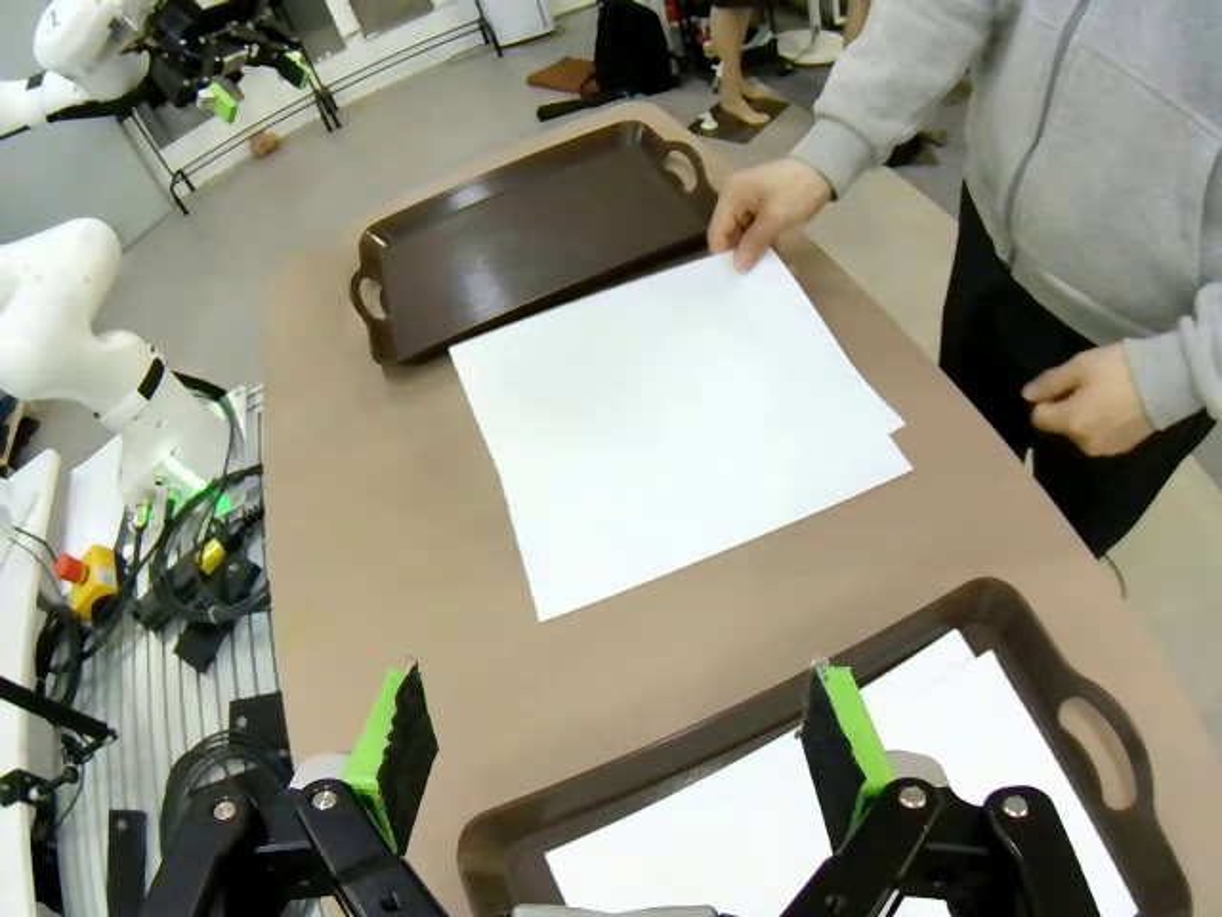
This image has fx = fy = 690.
Could you tell me the width of the sheet at (676, 415)? Use cm.

It's about 30.4 cm across.

Depth of the tray at (575, 218) from the viewer? Use cm.

It's about 74.0 cm away.

What's the camera depth reading for the sheet at (676, 415)? Use cm.

Looks like 55.8 cm.

